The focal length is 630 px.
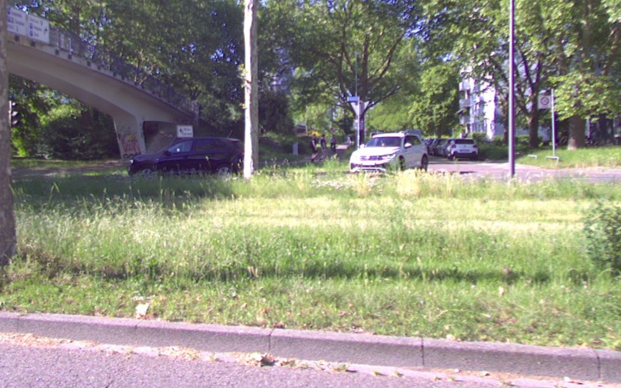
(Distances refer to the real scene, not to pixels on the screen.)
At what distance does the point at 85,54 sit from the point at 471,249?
1043 inches

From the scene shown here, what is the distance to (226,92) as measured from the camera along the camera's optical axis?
171ft

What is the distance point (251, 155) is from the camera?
1739 cm

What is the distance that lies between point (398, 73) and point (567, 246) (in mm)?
71037

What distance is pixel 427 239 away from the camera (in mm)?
7468

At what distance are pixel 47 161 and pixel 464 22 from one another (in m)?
29.8

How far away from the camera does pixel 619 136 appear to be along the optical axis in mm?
53706

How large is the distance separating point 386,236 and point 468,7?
124 feet

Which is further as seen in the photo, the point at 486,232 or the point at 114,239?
the point at 486,232

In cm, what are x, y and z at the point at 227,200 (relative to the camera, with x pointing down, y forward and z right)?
(15, 1420, -188)

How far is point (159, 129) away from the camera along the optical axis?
1962 inches

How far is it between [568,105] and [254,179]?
27529mm

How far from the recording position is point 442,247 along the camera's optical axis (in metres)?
7.22

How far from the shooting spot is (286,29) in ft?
147

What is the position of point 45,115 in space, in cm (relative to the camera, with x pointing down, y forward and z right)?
(-677, 5419, -2385)

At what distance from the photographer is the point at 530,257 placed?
21.9 ft

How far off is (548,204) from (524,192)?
1022 millimetres

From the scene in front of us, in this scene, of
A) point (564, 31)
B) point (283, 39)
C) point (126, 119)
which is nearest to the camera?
point (564, 31)

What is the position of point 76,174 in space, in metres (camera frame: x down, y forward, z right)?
(-0.52, 17.15, -6.58)

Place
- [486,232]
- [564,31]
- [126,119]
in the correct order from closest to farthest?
[486,232] → [564,31] → [126,119]

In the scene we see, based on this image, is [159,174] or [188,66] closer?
[159,174]

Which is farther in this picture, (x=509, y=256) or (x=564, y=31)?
(x=564, y=31)

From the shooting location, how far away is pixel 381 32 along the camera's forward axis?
50.8m
